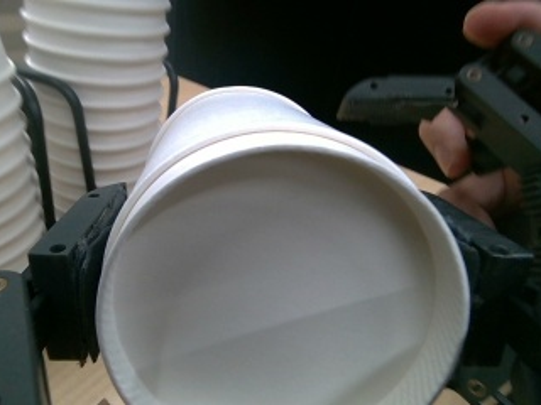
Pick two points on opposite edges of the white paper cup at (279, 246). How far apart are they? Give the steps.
Actual size: about 6.5 cm
Edge pixels: (107, 246), (457, 246)
Size in the image = 457 - 107 = 350 px
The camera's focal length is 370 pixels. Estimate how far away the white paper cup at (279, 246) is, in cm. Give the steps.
Distance = focal length * actual size / size in the image = 370 * 6.5 / 350 = 6.9 cm
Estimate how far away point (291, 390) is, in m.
0.078
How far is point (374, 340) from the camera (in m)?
0.075
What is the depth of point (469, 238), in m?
0.075
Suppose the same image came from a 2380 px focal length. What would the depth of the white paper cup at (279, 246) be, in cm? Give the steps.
Distance = focal length * actual size / size in the image = 2380 * 6.5 / 350 = 44.2 cm
